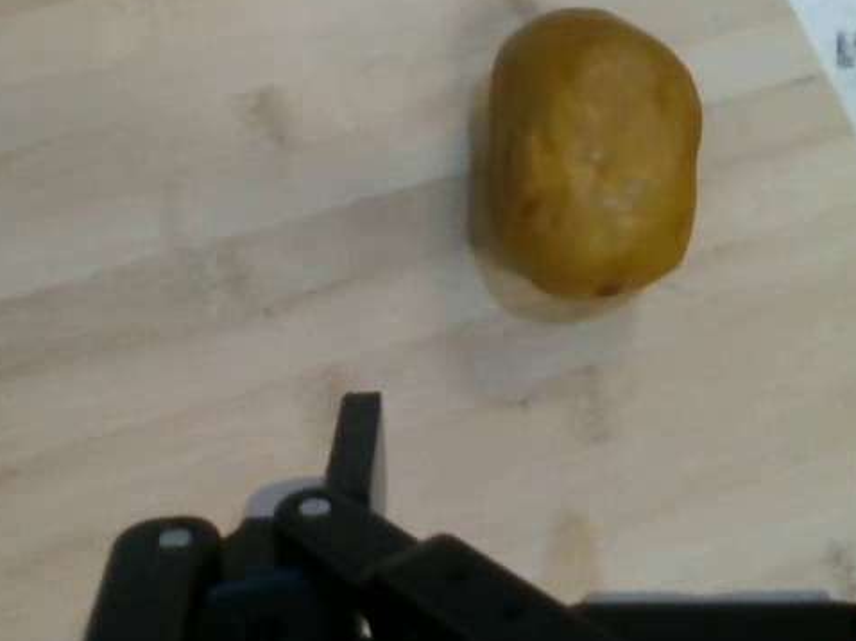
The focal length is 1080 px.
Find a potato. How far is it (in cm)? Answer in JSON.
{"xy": [591, 153], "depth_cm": 30.2}
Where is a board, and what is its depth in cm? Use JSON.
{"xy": [115, 203], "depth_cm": 34.1}
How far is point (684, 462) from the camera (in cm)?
32.9
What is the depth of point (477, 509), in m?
0.318
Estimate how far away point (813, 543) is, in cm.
32.4
